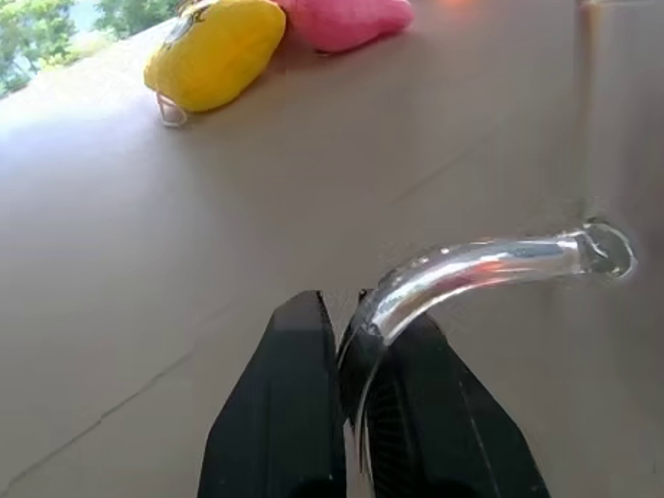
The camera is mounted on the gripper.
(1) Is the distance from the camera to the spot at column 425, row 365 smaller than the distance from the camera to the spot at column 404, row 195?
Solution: yes
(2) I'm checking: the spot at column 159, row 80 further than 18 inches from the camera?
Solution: no
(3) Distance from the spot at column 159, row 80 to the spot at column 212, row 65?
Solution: The estimated distance from the spot at column 159, row 80 to the spot at column 212, row 65 is 1.4 inches.
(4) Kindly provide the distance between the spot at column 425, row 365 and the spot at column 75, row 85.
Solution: The straight-line distance between the spot at column 425, row 365 and the spot at column 75, row 85 is 19.1 inches.
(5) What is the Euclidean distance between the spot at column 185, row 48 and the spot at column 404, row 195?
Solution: Going straight from the spot at column 185, row 48 to the spot at column 404, row 195 covers 7.6 inches.
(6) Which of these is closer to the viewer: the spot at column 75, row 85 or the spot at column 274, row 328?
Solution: Comparing the spot at column 75, row 85 with the spot at column 274, row 328, the nearer to the camera is the spot at column 274, row 328.
